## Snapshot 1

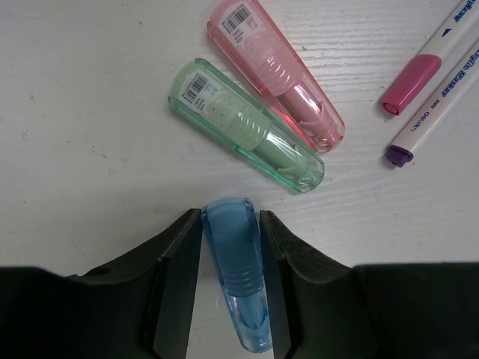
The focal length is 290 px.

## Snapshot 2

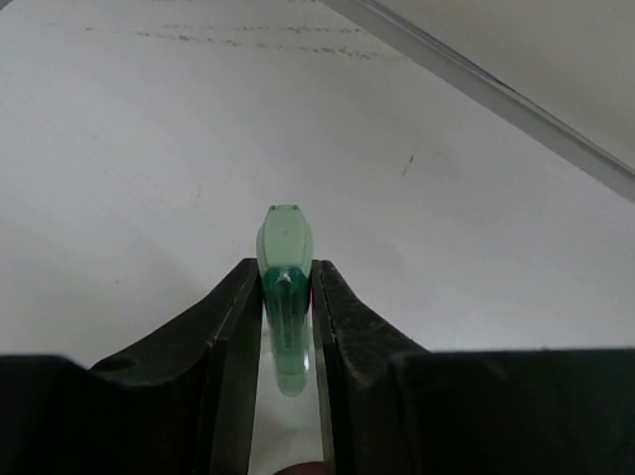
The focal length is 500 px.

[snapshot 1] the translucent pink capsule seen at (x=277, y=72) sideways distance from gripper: 0.022 m to the right.
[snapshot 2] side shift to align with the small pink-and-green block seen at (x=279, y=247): 0.001 m to the left.
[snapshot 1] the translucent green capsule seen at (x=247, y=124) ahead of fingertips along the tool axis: 0.026 m.
